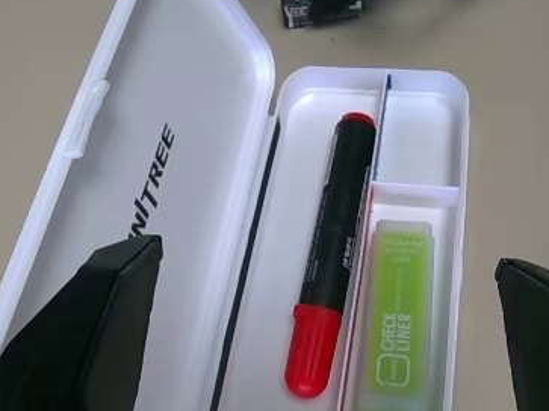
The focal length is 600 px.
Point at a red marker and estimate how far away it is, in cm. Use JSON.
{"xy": [325, 260], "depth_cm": 23.7}
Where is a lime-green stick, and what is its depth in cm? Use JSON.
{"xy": [395, 363], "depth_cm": 21.7}
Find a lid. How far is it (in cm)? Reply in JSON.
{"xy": [117, 213], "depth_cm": 20.0}
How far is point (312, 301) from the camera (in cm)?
23.0
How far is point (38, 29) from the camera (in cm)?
35.3
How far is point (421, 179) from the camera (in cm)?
26.3
